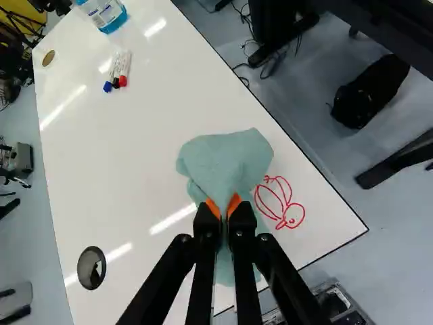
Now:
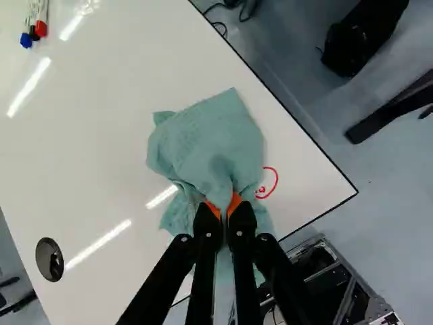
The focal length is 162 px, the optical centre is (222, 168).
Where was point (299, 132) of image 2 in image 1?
[321, 179]
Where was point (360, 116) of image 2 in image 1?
[369, 164]
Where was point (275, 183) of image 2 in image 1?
[302, 218]
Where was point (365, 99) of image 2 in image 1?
[372, 149]
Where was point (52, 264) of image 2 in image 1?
[93, 272]
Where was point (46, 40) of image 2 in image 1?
[124, 88]
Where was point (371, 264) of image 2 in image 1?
[386, 317]
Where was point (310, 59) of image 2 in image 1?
[321, 112]
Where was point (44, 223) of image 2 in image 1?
[94, 232]
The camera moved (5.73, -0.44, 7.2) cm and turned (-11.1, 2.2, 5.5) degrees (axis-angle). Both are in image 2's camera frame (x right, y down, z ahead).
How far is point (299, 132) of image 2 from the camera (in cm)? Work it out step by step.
In image 1: (321, 179)
Lens distortion: small
Without the rotation = (321, 179) rotated by (11.1, -2.2, -5.5) degrees = (313, 138)
Shift in x = 313 - 299 = 14 px
Pixels from centre = 313 - 222 = 91 px
Depth = (focal length * move right - pixels from centre * move ahead) / shift = (162 * 5.73 - 91 * 7.2) / 14 = (928.26 - 655.2) / 14 = 273.06 / 14 = 19.5 cm
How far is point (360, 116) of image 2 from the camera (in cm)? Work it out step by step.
In image 1: (369, 164)
Lens distortion: small
Without the rotation = (369, 164) rotated by (11.1, -2.2, -5.5) degrees = (360, 119)
Shift in y = 119 - 116 = 3 px, too small to triangulate
Depth by eye ~ 84.2 cm
